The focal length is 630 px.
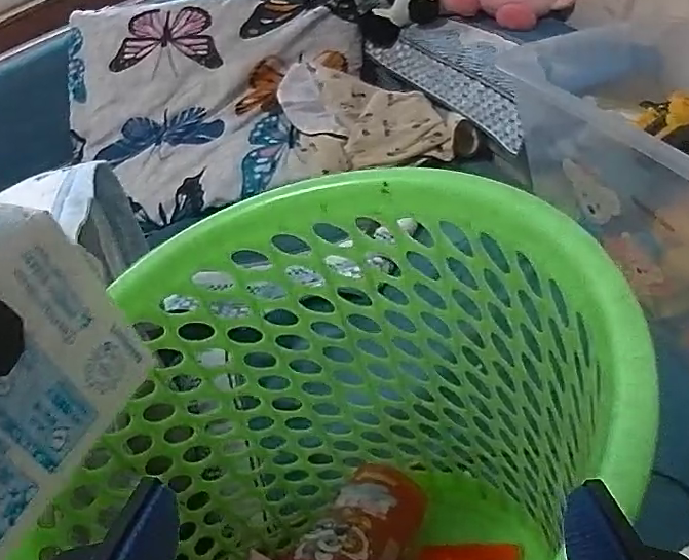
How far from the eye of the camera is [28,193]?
1.806ft

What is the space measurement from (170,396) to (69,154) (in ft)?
3.43

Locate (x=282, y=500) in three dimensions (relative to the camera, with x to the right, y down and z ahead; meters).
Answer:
(-0.042, 0.145, 0.400)

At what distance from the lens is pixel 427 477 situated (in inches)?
16.58

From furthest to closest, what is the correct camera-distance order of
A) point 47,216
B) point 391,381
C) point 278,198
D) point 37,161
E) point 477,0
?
point 37,161 > point 477,0 > point 391,381 > point 278,198 > point 47,216

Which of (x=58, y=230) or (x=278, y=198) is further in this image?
(x=278, y=198)

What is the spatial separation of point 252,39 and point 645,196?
2.738 feet

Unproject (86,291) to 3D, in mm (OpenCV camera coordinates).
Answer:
(-69, 2, 161)

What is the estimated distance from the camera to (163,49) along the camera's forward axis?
110.7 centimetres

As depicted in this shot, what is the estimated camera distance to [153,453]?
12.66 inches

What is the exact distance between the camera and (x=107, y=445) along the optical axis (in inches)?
11.60

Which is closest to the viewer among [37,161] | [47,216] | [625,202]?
[47,216]

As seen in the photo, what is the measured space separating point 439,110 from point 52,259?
0.94 m

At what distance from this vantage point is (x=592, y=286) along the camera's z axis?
0.690ft

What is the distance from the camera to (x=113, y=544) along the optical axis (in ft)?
0.29

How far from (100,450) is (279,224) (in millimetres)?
147

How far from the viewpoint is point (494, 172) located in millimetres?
962

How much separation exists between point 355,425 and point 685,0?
2.402ft

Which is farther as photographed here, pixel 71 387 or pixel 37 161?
pixel 37 161

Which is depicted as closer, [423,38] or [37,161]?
[423,38]

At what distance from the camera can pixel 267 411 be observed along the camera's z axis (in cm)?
37.7

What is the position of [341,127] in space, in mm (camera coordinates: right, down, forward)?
(-6, -256, 1047)

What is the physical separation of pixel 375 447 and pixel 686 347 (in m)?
0.36
